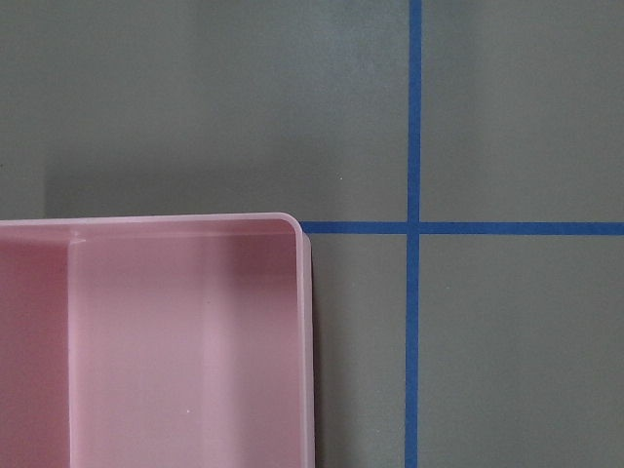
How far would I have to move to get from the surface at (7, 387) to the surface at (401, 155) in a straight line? 36.2 centimeters
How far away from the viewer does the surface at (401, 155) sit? 37.8 centimeters
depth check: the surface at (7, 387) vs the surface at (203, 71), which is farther the surface at (203, 71)
